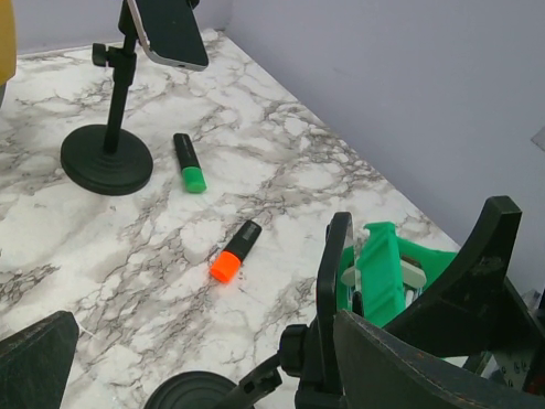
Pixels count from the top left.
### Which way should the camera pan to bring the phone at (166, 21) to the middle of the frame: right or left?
left

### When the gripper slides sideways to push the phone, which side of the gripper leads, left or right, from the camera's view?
left

